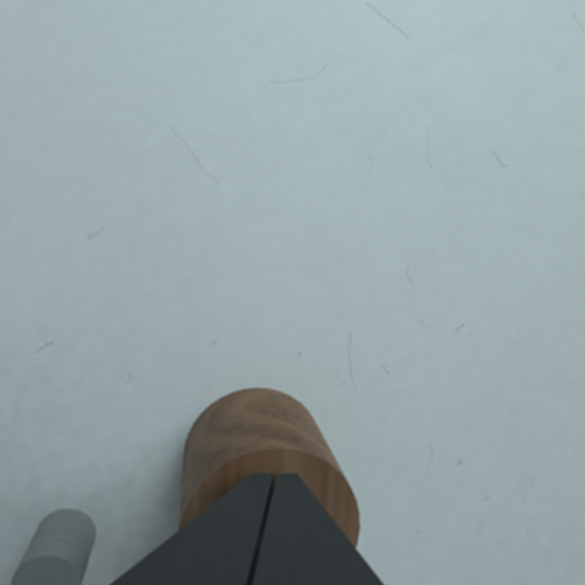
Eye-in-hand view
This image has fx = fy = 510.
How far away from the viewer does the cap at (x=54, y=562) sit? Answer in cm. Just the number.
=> 13.6
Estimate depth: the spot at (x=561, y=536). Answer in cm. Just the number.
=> 19.2
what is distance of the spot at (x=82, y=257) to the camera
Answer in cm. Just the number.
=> 14.6
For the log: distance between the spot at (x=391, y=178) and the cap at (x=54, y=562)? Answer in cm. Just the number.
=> 14.2
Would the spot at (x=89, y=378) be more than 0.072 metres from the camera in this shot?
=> Yep
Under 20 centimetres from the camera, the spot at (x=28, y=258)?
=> Yep
